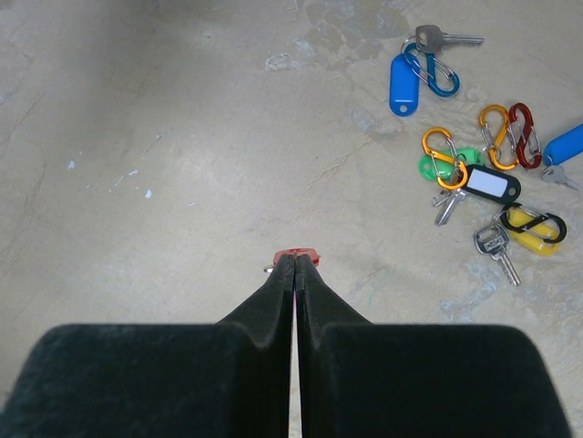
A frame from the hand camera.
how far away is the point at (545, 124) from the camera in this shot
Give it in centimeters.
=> 27.5 cm.
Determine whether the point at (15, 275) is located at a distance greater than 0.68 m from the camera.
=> No.
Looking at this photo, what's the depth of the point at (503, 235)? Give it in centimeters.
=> 27.6 cm.
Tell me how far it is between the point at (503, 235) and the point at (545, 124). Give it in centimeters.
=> 9.2 cm.
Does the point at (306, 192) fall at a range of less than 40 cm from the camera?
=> Yes.
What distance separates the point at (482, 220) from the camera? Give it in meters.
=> 0.281 m.
